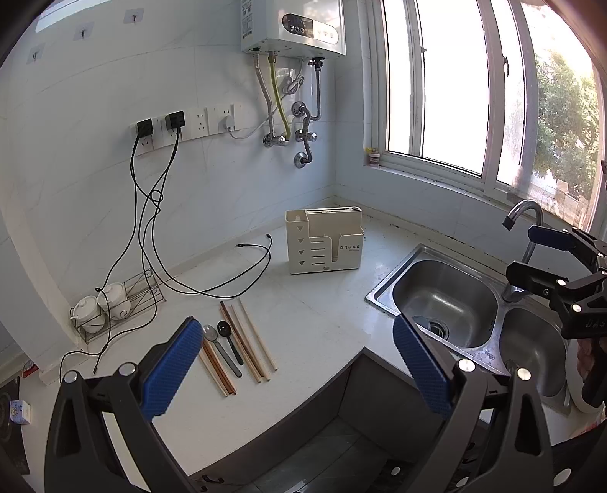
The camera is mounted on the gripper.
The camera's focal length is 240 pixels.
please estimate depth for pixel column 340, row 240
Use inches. about 24.8 in
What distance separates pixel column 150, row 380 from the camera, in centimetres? about 5.8 cm
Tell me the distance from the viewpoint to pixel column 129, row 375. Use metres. about 0.055 m
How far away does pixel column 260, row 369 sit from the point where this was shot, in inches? about 16.4 in
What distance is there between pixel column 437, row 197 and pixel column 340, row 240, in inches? about 17.5 in
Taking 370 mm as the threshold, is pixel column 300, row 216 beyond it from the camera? yes
